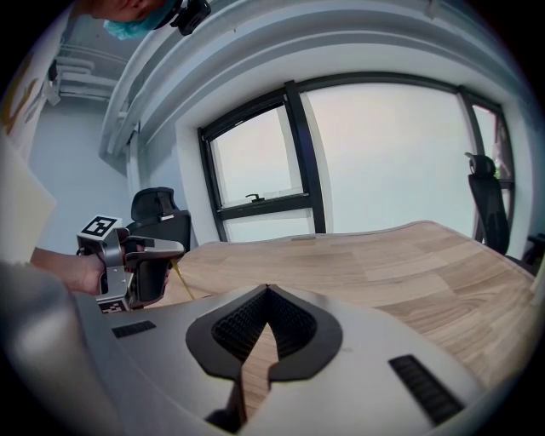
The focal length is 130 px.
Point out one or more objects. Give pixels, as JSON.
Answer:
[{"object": "spoon", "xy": [182, 278]}]

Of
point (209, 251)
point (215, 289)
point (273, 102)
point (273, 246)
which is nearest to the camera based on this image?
point (215, 289)

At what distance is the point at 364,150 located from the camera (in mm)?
686

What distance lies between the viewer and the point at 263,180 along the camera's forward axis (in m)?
0.987

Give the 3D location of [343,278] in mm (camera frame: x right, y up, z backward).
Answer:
(180, -149, -284)

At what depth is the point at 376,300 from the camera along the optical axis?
19.0 cm

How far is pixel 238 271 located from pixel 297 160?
781mm

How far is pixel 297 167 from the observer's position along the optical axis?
872 millimetres

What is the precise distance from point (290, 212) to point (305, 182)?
9.68 inches

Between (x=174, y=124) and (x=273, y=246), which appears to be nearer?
(x=273, y=246)

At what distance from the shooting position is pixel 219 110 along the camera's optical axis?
32.78 inches

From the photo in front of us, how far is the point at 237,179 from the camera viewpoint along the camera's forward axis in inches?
41.86

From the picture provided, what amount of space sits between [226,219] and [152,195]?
64.1 cm

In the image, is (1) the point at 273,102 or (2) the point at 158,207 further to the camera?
(1) the point at 273,102

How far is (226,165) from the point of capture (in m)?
1.066

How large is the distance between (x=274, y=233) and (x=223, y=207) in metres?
0.526

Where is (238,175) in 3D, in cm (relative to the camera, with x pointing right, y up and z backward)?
(-28.3, 36.6, -105.0)

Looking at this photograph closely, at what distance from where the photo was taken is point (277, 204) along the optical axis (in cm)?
95.3
